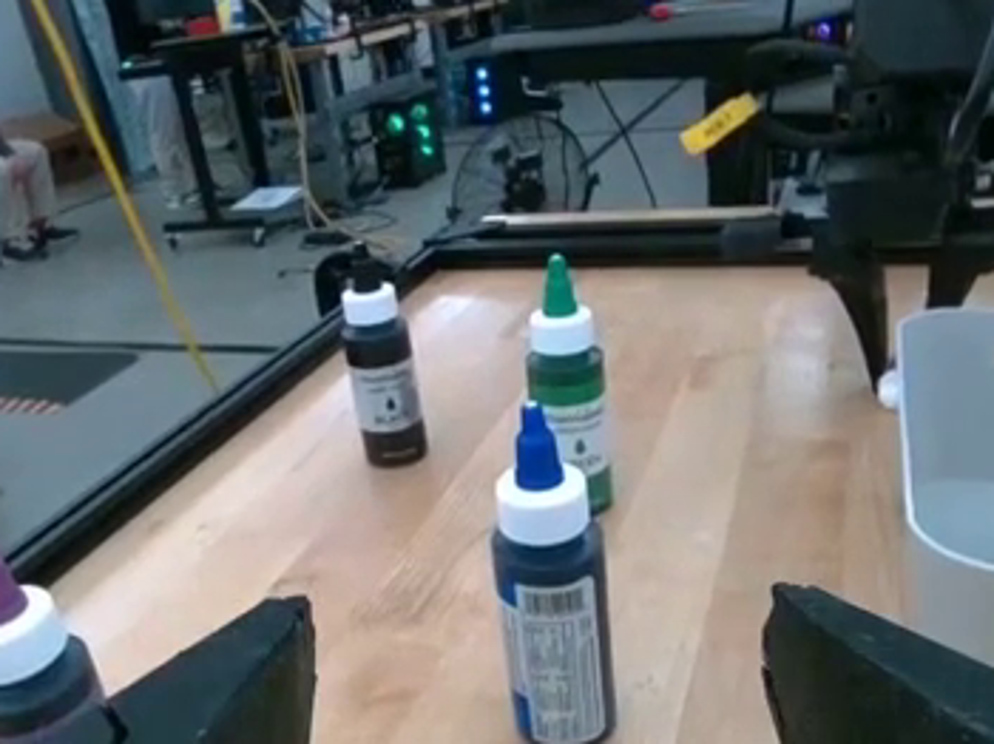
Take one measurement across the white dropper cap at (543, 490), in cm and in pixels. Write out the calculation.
Real size: about 3.8 cm
Opposite edges: (543, 416), (543, 546)
Size in the image = 546 - 416 = 130 px
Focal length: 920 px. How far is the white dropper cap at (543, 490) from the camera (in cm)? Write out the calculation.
Distance from the camera = focal length * real size / size in the image = 920 * 3.8 / 130 = 26.9 cm
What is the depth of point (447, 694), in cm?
33.8
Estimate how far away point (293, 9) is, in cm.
378.9
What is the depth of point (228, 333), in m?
3.232
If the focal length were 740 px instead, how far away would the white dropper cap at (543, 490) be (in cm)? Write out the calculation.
Distance from the camera = focal length * real size / size in the image = 740 * 3.8 / 130 = 21.6 cm
